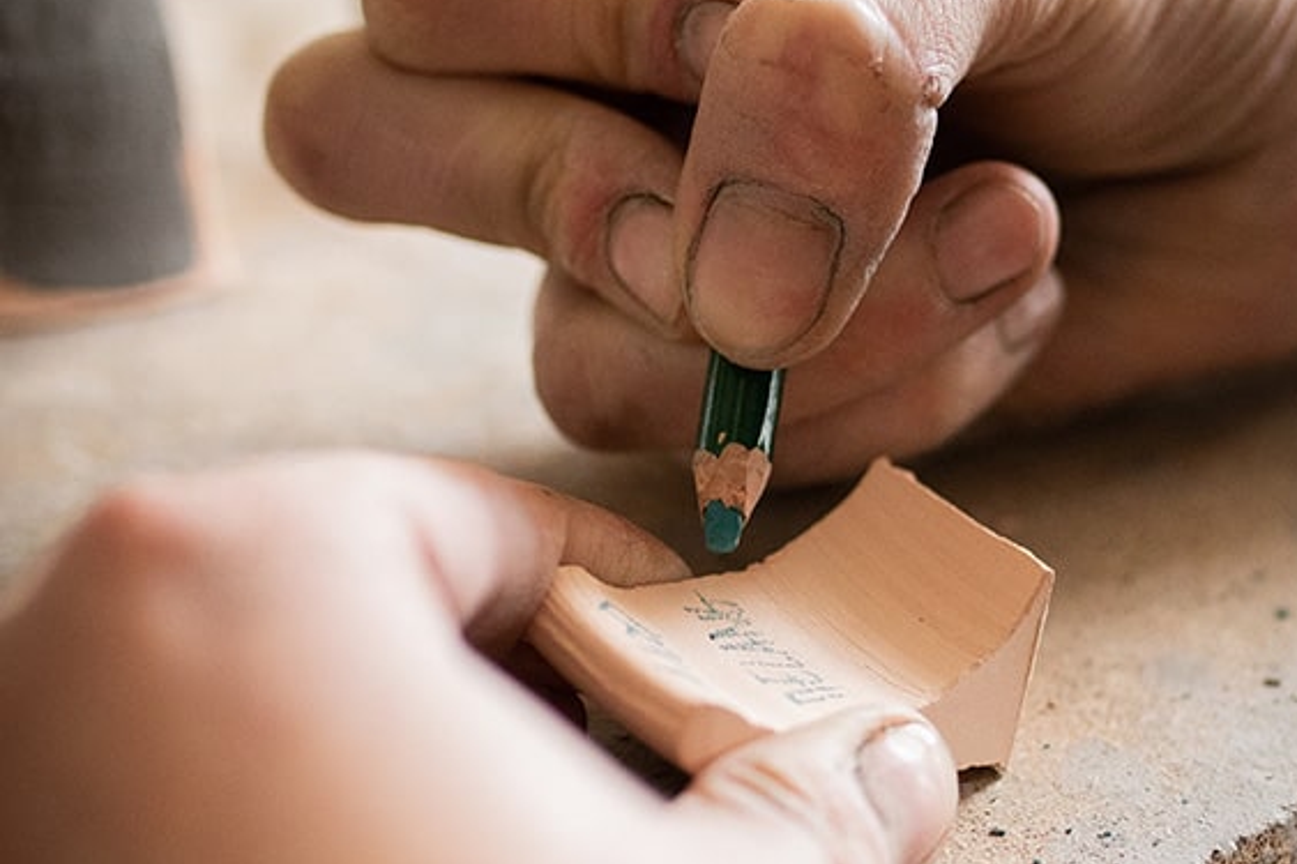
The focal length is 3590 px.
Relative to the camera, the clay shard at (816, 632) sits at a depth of 35 centimetres.
